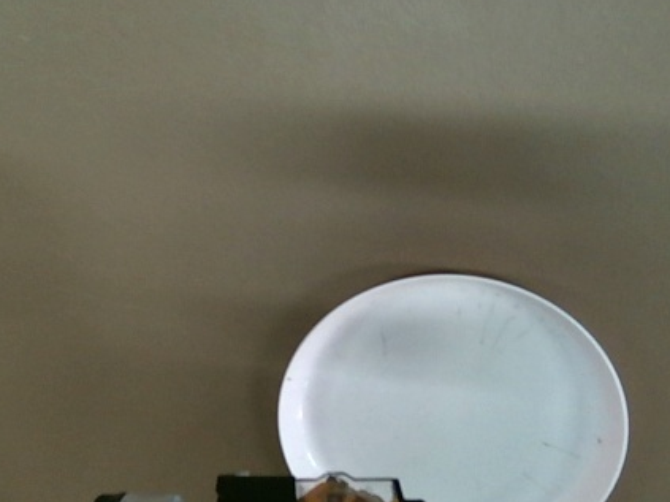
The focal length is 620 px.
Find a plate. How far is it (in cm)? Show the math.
Pixel: (460, 387)
Opposite edges: (312, 330), (612, 489)
Size in the image = sqrt((612 - 312)^2 + (489 - 330)^2) = 340 px
Physical size ≈ 17.9 cm
Distance from the camera = focal length * physical size / size in the image = 620 * 17.9 / 340 = 32.6 cm
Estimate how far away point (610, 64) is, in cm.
26.8
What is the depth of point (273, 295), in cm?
34.0
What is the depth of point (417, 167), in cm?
30.0
